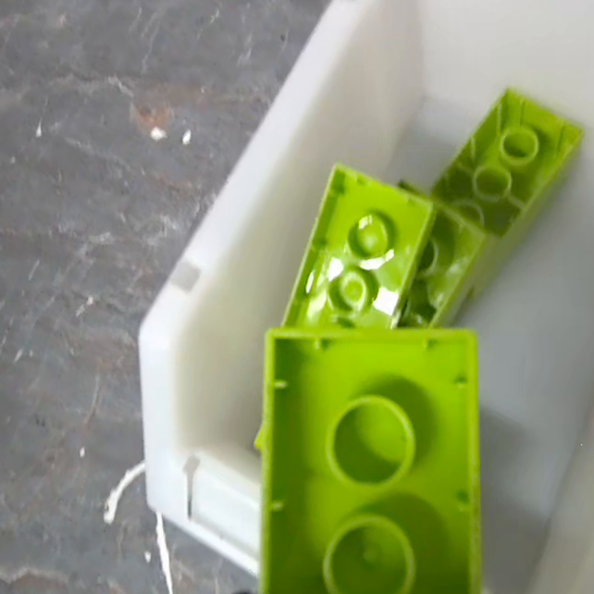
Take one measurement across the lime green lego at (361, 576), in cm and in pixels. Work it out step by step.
True size ≈ 3.1 cm
Endpoints: (260, 576), (479, 576)
Size in the image = 479 - 260 = 219 px
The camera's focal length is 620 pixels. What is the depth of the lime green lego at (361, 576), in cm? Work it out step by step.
Depth = focal length * true size / size in the image = 620 * 3.1 / 219 = 8.8 cm
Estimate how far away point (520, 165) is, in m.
0.213
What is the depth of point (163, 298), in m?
0.154
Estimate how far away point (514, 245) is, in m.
0.221
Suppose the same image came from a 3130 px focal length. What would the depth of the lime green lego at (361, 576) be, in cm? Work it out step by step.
Depth = focal length * true size / size in the image = 3130 * 3.1 / 219 = 44.3 cm
